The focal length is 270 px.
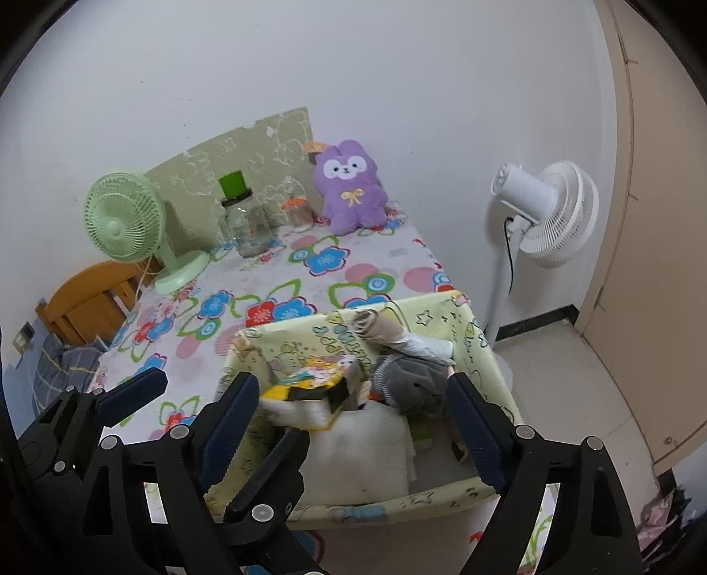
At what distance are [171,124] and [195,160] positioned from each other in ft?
0.43

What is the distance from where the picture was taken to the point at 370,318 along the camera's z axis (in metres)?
0.19

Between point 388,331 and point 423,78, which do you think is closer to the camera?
point 388,331

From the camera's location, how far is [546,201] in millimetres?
479

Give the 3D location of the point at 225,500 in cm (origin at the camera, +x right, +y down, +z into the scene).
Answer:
(-8.0, 12.5, 12.5)

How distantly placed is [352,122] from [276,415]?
61.6 centimetres

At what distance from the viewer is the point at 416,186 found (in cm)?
64.6

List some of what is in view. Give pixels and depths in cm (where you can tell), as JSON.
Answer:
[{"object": "purple plush", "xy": [349, 186], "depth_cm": 51.4}, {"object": "tabletop", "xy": [274, 283], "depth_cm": 46.2}, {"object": "rolled beige cloth", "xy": [380, 330], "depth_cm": 18.4}, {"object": "yellow fabric bin", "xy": [469, 350], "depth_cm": 18.4}, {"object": "yellow printed pack", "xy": [309, 381], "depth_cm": 18.9}, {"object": "glass jar", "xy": [248, 230]}]

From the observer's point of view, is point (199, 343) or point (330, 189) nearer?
point (199, 343)

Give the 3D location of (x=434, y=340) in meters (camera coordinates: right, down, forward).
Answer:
(0.067, 0.030, 0.212)

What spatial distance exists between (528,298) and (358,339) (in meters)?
1.05

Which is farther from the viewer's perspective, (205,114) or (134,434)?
(205,114)

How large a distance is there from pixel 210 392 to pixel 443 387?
0.912 feet

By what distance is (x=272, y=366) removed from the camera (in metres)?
0.25

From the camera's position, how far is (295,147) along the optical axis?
55.7 cm

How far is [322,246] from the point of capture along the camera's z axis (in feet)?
1.73

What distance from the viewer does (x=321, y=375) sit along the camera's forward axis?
19.7 centimetres

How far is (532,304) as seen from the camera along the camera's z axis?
0.99 meters
